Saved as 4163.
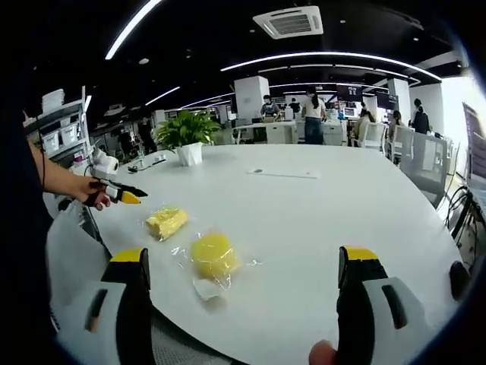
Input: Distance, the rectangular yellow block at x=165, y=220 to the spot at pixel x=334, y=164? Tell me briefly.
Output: Looks like 72.5 cm.
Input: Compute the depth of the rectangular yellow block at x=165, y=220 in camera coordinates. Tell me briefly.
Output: I'd estimate 34.2 cm.
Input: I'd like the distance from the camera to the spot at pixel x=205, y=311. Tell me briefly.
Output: It's about 16.8 cm away.
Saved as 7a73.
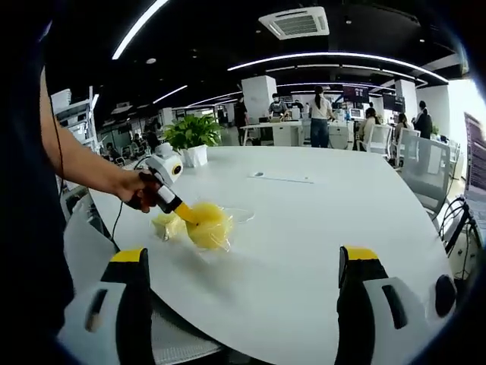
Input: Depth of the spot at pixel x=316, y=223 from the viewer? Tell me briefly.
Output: Its depth is about 36.6 cm.
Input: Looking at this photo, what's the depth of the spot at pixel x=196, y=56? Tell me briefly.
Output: Depth: 281.3 cm.
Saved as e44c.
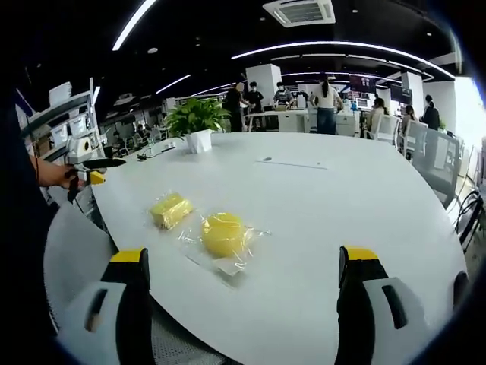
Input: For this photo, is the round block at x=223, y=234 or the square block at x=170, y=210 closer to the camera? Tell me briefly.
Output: The round block is the nearer one.
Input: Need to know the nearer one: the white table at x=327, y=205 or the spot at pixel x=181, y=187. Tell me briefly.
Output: The white table at x=327, y=205, I think.
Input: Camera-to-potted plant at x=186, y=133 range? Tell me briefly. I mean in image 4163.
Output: 81.6 cm, roughly.
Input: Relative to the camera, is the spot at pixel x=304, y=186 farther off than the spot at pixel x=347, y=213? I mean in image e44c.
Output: Yes.
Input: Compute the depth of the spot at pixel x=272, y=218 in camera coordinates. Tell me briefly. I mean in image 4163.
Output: It's roughly 37.3 cm from the lens.
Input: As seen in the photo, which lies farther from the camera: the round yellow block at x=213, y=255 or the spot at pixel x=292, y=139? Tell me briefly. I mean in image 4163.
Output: That would be the spot at pixel x=292, y=139.
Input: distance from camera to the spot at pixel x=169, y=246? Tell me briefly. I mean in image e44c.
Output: Estimated at 28.4 cm.
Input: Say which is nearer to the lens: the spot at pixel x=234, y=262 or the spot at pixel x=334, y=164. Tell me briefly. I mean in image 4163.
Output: The spot at pixel x=234, y=262 is the nearer one.
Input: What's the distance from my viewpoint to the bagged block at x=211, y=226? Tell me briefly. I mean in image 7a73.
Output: 26.6 cm, roughly.
